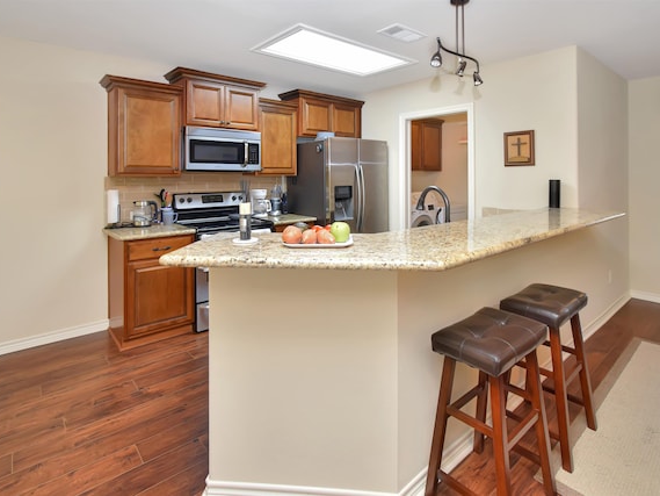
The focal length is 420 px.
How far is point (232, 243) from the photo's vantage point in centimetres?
169

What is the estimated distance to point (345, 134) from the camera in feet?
15.9

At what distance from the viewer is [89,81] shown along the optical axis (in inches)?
136

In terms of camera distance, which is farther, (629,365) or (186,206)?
(186,206)

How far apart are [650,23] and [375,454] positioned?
3294 mm

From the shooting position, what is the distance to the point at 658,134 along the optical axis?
13.9ft

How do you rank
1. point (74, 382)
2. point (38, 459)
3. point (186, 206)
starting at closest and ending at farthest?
point (38, 459), point (74, 382), point (186, 206)

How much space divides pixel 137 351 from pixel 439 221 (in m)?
3.52

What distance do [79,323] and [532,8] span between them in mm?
4134

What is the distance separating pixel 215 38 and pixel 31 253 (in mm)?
2199

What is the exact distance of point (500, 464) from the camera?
1.44 metres

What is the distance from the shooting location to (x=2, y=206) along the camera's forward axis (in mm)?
3163

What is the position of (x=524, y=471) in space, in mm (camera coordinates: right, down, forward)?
(880, 1005, 1869)

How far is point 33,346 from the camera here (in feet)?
11.0

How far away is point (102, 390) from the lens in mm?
2628

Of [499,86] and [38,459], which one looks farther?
[499,86]

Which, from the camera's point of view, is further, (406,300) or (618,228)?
(618,228)

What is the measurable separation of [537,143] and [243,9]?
2519 millimetres

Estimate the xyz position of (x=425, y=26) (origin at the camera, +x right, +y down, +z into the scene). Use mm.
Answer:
(642, -1492, 2799)

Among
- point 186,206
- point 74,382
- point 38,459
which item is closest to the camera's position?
point 38,459

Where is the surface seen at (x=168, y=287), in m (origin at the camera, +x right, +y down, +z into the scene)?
(-1.33, 0.33, 3.46)

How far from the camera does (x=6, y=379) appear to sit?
110 inches

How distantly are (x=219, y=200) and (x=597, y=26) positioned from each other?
3.43 meters
